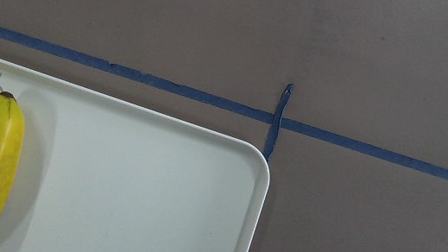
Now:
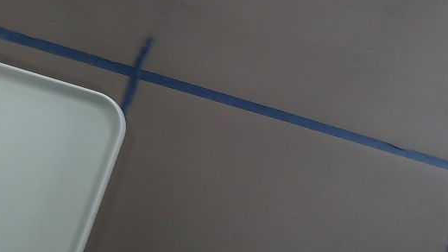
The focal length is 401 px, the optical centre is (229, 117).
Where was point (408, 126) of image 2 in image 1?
out of view
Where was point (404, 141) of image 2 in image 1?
out of view
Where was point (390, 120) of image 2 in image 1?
out of view
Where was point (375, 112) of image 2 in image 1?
out of view
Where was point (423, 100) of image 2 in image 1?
out of view
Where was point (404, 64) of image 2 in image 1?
out of view
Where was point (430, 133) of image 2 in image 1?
out of view
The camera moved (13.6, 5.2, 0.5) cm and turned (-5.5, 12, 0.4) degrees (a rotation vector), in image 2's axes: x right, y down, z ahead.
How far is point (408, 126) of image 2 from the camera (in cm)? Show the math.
In image 1: out of view, so can't triangulate
Estimated depth: about 46.2 cm
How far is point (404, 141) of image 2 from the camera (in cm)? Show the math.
In image 1: out of view, so can't triangulate
Estimated depth: about 45.8 cm
